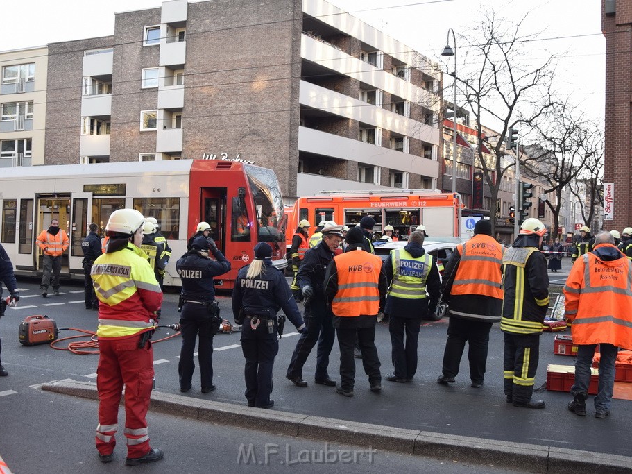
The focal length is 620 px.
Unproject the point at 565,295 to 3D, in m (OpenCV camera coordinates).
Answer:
(2.61, 0.62, 6.57)

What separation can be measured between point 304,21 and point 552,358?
33374 mm

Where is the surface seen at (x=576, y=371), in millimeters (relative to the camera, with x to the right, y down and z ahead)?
(2639, 1365, 6368)

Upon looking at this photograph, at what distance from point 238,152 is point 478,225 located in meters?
31.2

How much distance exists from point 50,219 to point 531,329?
15.2 meters

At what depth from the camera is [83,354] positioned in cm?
909

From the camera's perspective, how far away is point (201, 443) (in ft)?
17.9

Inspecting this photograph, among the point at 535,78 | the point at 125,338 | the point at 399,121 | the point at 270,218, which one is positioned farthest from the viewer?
the point at 399,121

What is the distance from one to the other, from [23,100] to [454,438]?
4684 cm

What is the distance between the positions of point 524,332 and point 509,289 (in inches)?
18.7

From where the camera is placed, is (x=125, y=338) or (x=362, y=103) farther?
(x=362, y=103)

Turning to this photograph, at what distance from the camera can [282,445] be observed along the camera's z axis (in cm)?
547

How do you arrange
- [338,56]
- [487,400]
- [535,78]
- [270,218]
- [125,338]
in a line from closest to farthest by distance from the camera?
1. [125,338]
2. [487,400]
3. [270,218]
4. [535,78]
5. [338,56]

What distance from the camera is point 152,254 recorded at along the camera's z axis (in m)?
11.9

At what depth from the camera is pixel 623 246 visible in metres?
15.6

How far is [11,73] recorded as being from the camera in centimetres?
4561

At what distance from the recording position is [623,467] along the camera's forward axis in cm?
470

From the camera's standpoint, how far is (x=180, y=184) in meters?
16.2

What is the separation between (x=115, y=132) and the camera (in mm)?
41134

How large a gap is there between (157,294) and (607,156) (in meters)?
25.1

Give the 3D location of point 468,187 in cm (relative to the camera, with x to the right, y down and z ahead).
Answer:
(1436, -470, 5893)

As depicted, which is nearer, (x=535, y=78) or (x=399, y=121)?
(x=535, y=78)
